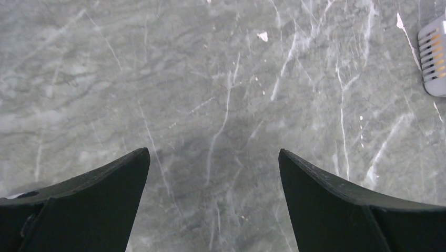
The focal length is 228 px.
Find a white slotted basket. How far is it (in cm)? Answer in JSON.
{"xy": [434, 57], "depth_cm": 24.9}
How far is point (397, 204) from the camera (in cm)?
6.5
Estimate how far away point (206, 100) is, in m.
0.22
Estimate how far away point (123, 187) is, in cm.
11.2
